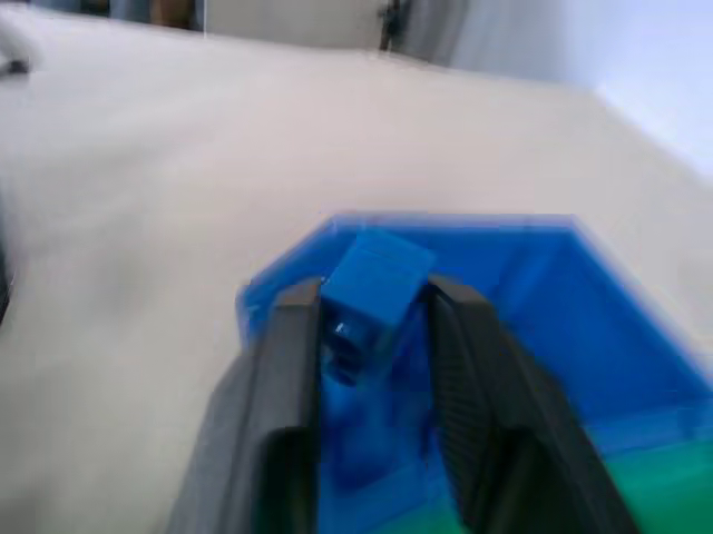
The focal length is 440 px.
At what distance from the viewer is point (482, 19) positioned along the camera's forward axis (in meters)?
1.053

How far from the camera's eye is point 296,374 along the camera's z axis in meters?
0.063

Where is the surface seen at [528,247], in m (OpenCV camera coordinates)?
(0.096, -0.009, 0.236)

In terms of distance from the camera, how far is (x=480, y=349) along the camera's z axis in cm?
6.8

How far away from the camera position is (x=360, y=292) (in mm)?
89

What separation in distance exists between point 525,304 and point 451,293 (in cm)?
19.5

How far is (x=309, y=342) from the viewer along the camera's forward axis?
6.9 cm

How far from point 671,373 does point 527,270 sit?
3.29 inches

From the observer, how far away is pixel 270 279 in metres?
0.194

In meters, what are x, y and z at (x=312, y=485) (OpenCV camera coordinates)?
(-0.005, 0.032, 0.062)

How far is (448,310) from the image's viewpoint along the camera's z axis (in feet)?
0.261

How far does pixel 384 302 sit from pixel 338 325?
1.1cm

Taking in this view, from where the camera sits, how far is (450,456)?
0.075 meters

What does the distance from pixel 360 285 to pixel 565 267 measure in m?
0.193

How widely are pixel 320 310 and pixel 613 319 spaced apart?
19.0 centimetres

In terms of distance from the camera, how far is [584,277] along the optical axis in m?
0.232

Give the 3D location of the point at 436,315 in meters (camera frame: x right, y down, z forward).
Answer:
(0.017, 0.010, 0.088)
